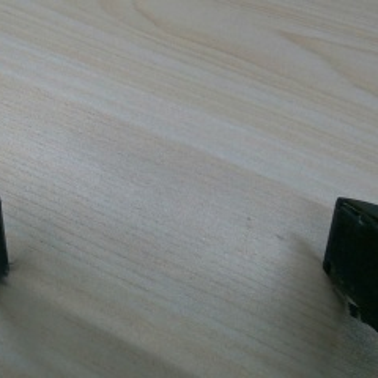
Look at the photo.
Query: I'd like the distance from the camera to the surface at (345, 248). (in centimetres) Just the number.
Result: 8.7
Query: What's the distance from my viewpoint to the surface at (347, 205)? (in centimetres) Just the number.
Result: 8.7
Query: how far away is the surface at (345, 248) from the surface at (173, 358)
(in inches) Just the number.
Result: 2.0
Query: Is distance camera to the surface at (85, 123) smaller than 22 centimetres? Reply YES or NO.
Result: YES
